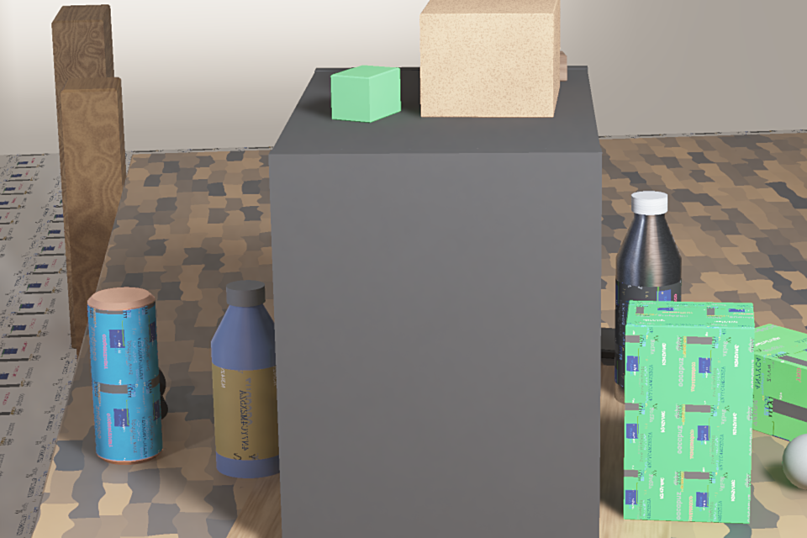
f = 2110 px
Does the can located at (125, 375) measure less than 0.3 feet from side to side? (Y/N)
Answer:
Y
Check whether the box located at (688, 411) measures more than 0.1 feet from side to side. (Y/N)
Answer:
Y
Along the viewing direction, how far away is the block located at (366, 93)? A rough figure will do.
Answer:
5 feet
